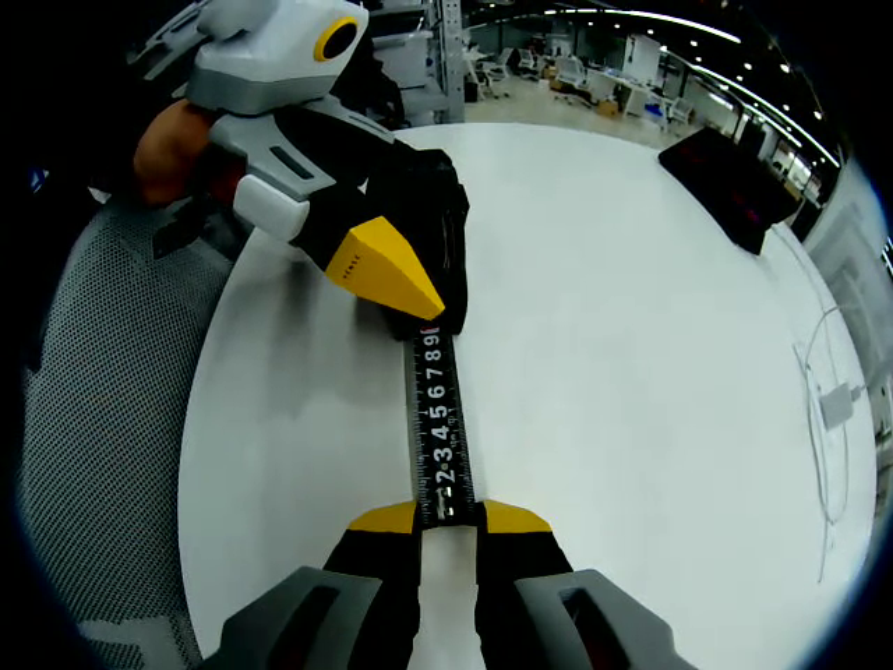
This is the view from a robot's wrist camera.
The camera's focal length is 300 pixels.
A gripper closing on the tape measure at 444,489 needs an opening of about 0.8 in.
